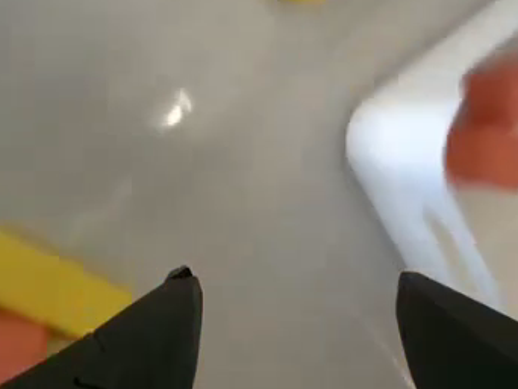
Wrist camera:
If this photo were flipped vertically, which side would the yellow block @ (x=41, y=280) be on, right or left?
left
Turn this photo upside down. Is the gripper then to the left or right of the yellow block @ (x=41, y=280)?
left
